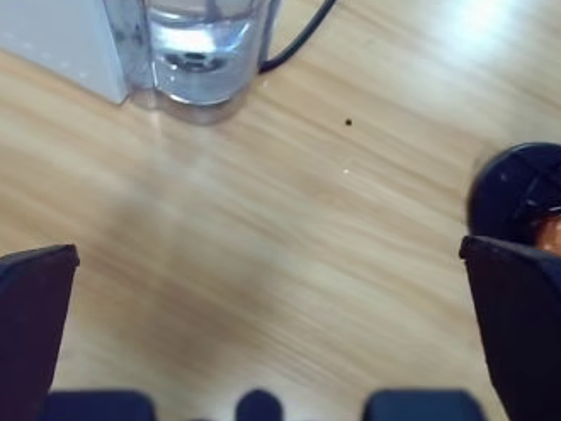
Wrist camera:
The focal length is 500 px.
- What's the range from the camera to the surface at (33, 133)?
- About 311 mm
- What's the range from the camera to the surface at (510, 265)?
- About 101 mm
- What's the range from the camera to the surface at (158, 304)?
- About 290 mm
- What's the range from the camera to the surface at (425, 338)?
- About 309 mm
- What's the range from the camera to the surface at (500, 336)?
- About 102 mm
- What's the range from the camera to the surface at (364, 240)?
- About 323 mm
